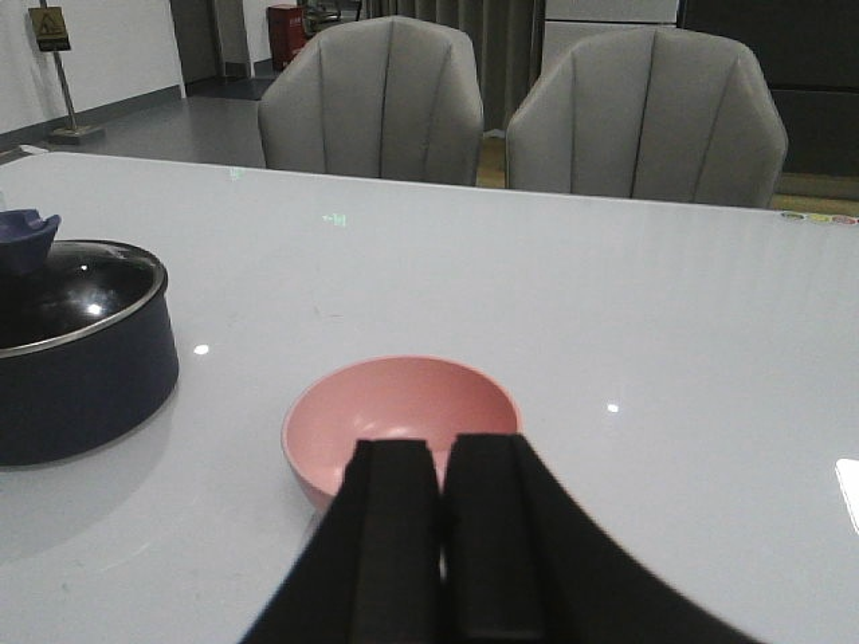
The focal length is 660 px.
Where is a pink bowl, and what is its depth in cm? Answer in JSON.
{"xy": [400, 404], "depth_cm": 42.5}
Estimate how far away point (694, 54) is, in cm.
118.4
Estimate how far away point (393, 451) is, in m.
0.112
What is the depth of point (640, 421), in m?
0.468
